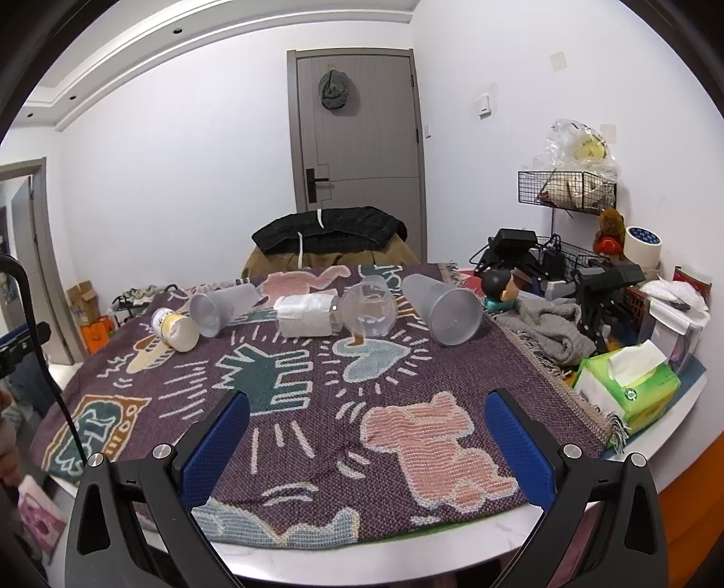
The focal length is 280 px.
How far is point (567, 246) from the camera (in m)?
0.655
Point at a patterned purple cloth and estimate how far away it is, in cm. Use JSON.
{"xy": [316, 398], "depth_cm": 31.2}
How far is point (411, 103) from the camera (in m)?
1.529
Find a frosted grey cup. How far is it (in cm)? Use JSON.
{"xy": [441, 308], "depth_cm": 37.2}
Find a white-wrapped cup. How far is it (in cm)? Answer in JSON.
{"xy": [307, 315], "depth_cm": 41.9}
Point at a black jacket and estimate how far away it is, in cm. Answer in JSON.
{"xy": [330, 230], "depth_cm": 84.9}
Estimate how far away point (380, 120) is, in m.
1.562
